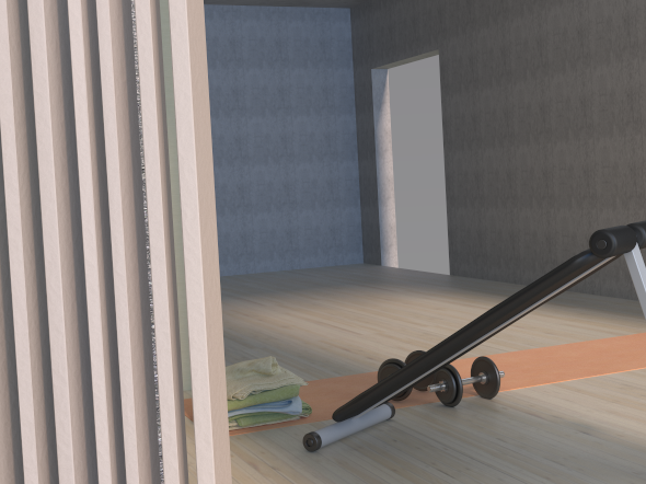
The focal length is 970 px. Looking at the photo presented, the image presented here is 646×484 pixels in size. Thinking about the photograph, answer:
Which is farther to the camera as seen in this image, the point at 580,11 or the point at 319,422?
the point at 580,11

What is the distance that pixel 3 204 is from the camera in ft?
2.70

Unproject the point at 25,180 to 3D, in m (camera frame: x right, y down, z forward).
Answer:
(-0.24, -0.05, 0.81)

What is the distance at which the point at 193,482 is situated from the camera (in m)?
3.09

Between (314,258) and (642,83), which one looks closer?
(642,83)

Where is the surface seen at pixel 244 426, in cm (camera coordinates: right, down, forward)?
(-29, 70, 369)

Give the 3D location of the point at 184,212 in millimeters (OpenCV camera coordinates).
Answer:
(-120, -25, 846)

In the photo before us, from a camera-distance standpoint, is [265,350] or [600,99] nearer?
[265,350]

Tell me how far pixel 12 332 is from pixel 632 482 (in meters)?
2.39

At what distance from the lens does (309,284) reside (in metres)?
8.76

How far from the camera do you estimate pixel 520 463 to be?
3.07 metres

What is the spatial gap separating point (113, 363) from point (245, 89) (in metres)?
9.34

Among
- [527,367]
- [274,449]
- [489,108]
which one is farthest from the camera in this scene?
[489,108]

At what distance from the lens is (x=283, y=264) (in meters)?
10.2

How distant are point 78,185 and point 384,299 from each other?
6.57 meters

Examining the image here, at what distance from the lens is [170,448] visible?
85cm

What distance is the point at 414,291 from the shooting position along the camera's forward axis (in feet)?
25.4

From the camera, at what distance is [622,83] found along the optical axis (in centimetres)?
647

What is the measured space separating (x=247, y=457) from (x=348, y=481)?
47 centimetres

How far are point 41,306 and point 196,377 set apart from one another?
0.14 meters

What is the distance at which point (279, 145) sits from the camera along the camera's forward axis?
1018 cm

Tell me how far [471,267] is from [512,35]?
2067 mm

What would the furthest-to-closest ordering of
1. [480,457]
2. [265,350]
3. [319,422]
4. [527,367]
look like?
[265,350]
[527,367]
[319,422]
[480,457]
